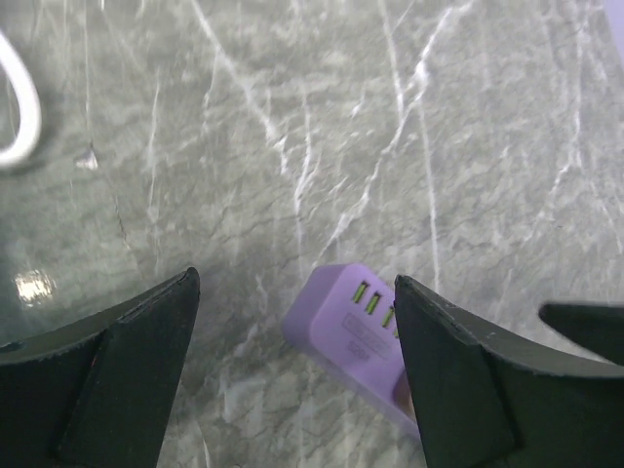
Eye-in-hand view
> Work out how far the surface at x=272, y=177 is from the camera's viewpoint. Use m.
Somewhere near 0.212 metres.
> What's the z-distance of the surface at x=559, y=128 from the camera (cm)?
Somewhere near 37.3 centimetres.
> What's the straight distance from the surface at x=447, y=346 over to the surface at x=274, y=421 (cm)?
It's about 13.1 centimetres.
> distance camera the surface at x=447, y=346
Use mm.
92 millimetres or so.
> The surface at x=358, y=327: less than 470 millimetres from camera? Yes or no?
Yes
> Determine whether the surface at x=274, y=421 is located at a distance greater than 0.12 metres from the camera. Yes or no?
Yes
